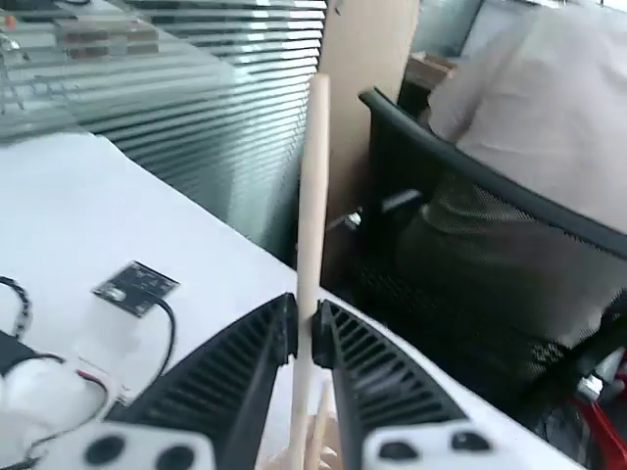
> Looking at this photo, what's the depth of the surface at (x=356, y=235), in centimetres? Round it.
About 88 cm from the camera.
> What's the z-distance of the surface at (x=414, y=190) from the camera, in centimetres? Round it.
The depth is 71 cm.
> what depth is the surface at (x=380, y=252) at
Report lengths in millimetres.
Depth: 817 mm.
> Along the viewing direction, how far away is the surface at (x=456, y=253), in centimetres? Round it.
I'd estimate 69 cm.
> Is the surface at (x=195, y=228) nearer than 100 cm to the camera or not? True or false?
True.
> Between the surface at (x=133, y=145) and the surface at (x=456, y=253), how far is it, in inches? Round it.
Around 24 in, point to point.
